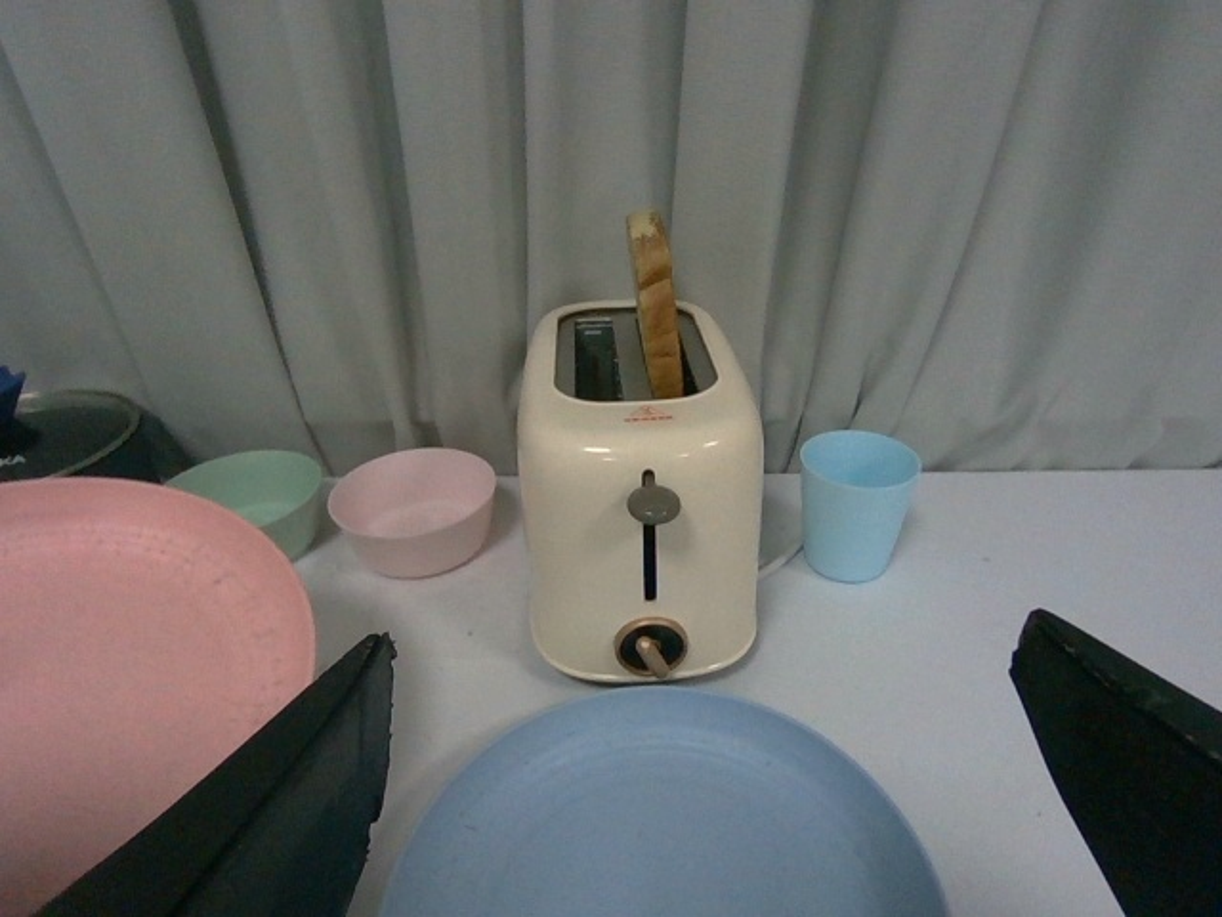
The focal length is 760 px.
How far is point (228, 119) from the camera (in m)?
0.458
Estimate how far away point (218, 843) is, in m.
0.063
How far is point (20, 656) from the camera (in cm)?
33.6
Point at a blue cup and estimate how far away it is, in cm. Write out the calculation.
Pixel: (858, 501)
Edge pixels: (858, 429), (864, 582)
Size in pixels = √((864 - 858)² + (582 - 429)²) = 153 px
Actual size ≈ 10.0 cm
Depth = focal length × actual size / size in pixels = 760 × 10.0 / 153 = 49.7 cm
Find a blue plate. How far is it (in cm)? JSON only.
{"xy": [659, 810], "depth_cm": 35.1}
